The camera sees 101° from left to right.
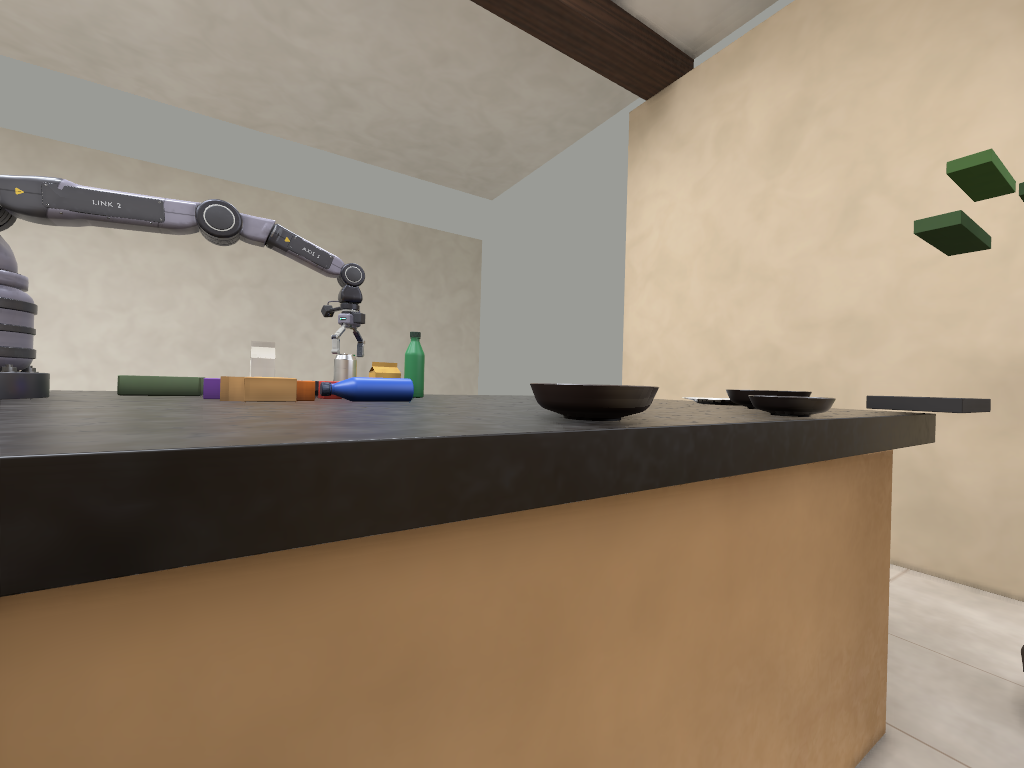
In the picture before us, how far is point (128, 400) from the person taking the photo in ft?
2.54

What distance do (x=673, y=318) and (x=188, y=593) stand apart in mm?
3737

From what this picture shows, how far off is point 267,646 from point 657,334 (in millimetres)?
3763

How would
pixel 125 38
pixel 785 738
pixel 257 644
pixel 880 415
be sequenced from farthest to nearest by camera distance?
pixel 125 38
pixel 880 415
pixel 785 738
pixel 257 644

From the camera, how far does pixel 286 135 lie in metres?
5.09

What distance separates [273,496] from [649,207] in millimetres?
4183

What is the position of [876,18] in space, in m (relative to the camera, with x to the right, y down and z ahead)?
(2.141, -2.147, 2.499)

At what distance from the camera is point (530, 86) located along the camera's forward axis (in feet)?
13.57

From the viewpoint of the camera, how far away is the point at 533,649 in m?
0.53

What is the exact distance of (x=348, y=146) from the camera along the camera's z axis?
5.29 metres

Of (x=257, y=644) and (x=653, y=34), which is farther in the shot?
(x=653, y=34)

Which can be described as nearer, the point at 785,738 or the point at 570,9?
the point at 785,738

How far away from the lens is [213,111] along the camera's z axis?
183.62 inches

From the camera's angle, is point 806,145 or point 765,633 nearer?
point 765,633

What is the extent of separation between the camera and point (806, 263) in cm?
277.9

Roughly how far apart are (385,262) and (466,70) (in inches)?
157.13

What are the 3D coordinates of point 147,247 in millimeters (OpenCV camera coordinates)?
(-4894, -1833, 5713)

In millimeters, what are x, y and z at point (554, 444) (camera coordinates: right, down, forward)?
(45, 64, 452)

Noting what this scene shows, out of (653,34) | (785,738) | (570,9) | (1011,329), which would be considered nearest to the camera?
(785,738)

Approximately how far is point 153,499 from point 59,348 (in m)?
7.36

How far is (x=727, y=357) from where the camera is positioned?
10.544 ft

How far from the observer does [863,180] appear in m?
2.53

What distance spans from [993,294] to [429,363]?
6991 mm
